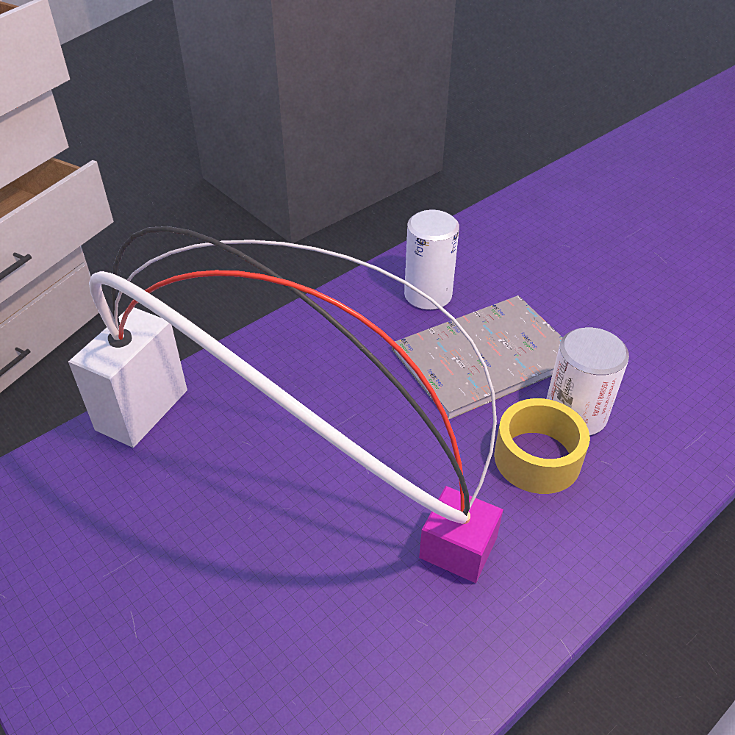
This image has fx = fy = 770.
Q: Give me the depth of the book at pixel (x=502, y=346). A rough figure will do.
A: ~975 millimetres
Q: Give me the depth of the can at pixel (x=589, y=374). A rough figure will do.
A: ~815 millimetres
Q: Give me the depth of pixel (x=410, y=353). A rough figure will do.
A: ~966 millimetres
Q: Give me the depth of pixel (x=422, y=496). A rough figure will do.
A: ~652 millimetres
Q: Give me the depth of pixel (x=428, y=216). A rough figure will do.
A: ~989 millimetres
Q: Give me the depth of pixel (x=224, y=484). A rough figure will do.
A: ~840 millimetres
Q: What depth would a depth sensor at the camera report for pixel (x=165, y=322)? A rough figure will do.
A: ~853 millimetres
